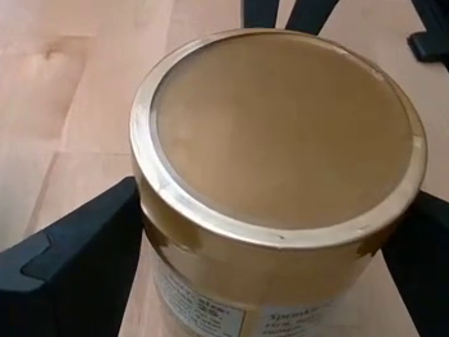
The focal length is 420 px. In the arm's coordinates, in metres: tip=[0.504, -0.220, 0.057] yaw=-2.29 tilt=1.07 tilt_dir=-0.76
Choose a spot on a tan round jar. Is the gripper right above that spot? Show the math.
Tan round jar: pixel (280, 145)
Spot straight below the gripper: (255, 201)
Gap right in the image ≈ 0.000 m
Gap up in the image ≈ -0.008 m (measured in the arm's xy plane; from this camera angle, the point appears above the landing spot)
Image right, in the arm's axes = (cos(yaw), sin(yaw)) = (cos(-2.29), sin(-2.29)) = (-0.659, -0.752)
Image up, in the arm's axes = (-sin(yaw), cos(yaw)) = (0.752, -0.659)
Move = gap right × image right + gap up × image up = 0.000 × (-0.659, -0.752) + (-0.008) × (0.752, -0.659) = (-0.006, 0.005) m
Goal = tip + move = (0.504, -0.220) + (-0.006, 0.005) = (0.498, -0.215) m
Length of the move = √((-0.006)² + 0.005²) = 0.008 m
Lined up (within 0.02 m)? 0.008 < 0.02, so yes
